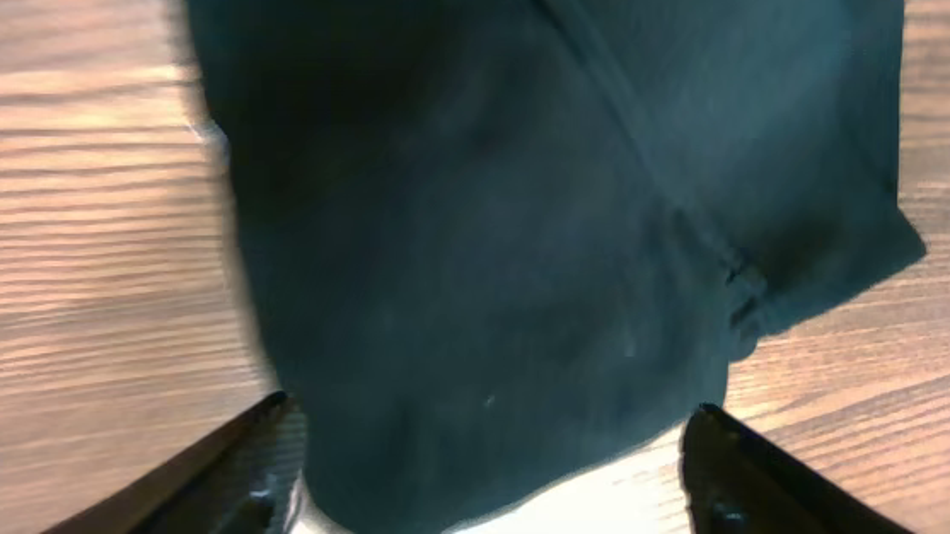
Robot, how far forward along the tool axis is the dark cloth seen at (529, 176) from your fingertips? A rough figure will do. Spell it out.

Four inches.

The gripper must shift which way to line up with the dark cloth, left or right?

Right.

